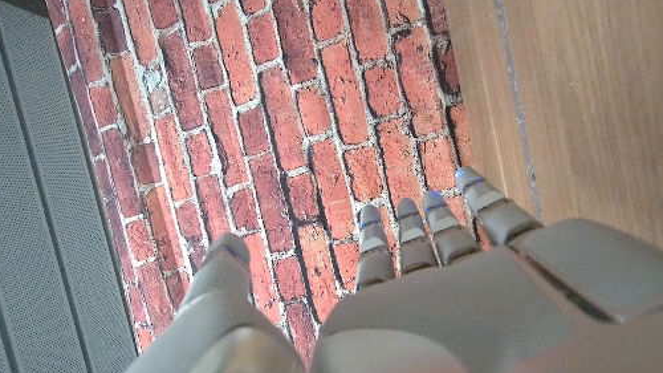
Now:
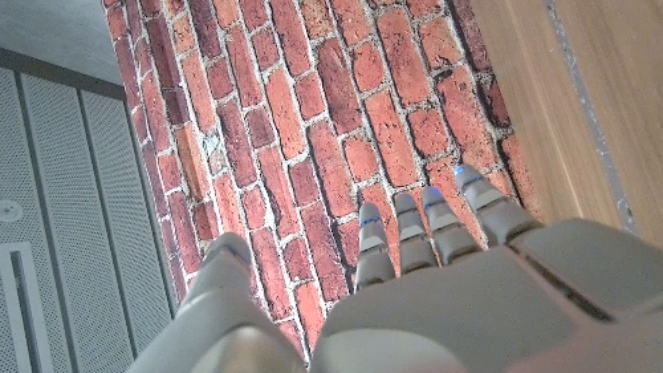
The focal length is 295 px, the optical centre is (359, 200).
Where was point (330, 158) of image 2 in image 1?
[282, 108]
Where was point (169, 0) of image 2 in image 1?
out of view
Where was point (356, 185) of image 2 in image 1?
[307, 138]
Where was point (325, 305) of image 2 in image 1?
[271, 256]
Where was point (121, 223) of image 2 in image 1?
[51, 161]
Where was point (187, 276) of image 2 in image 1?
[125, 220]
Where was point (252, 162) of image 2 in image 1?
[199, 104]
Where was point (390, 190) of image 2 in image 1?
[341, 147]
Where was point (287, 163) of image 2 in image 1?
[236, 110]
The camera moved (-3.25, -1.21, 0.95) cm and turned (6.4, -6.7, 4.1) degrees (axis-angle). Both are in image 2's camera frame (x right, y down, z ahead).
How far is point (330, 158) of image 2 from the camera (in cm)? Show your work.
Match in image 1: (282, 108)
Lens distortion: small, but non-square pixels can throw off triangulation
Estimated depth ~ 60.6 cm
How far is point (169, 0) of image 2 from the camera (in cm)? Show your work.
Match in image 1: out of view, so can't triangulate
Estimated depth ~ 75.0 cm
